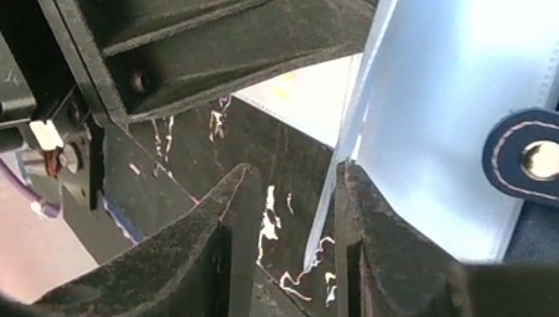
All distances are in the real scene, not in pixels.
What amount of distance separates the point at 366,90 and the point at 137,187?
0.733 feet

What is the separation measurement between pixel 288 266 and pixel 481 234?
4.67 inches

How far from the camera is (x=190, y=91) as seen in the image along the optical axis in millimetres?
189

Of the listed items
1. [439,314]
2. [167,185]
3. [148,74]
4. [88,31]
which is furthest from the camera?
[167,185]

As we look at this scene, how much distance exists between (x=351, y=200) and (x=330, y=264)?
14.2 centimetres

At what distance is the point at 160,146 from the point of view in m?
0.34

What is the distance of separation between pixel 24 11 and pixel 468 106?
119 mm

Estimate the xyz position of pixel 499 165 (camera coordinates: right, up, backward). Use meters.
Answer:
(0.049, -0.001, -0.138)

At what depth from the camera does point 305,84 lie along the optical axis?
21.9 centimetres

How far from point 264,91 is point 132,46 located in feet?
0.24

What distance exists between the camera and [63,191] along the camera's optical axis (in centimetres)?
47.2

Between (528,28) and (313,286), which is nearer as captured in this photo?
(528,28)

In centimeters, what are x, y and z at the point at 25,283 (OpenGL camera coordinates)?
(-23.7, -11.6, -62.6)

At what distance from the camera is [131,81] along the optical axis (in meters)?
0.18

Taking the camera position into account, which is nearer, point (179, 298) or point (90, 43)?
point (179, 298)

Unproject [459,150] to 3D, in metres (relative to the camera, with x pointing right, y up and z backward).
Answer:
(0.048, 0.002, -0.167)

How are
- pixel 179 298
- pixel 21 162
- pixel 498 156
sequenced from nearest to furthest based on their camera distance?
pixel 179 298 < pixel 498 156 < pixel 21 162

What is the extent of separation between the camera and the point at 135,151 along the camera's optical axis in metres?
0.37

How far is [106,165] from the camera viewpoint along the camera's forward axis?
0.41 meters

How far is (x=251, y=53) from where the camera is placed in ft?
0.62

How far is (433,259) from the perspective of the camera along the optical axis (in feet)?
0.29

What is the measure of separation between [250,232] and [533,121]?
0.07 meters

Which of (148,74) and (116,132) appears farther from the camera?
(116,132)
